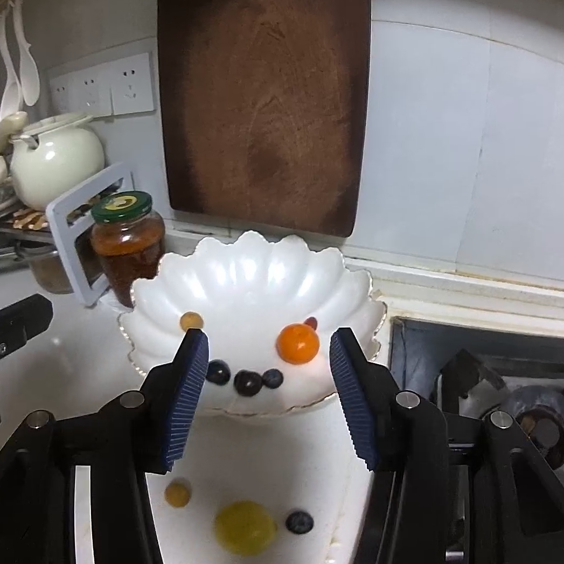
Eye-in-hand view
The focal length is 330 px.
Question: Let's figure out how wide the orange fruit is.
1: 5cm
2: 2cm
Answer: 1

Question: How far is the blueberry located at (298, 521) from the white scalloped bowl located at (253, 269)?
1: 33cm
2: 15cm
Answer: 1

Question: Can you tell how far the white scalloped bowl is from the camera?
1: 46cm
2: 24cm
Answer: 1

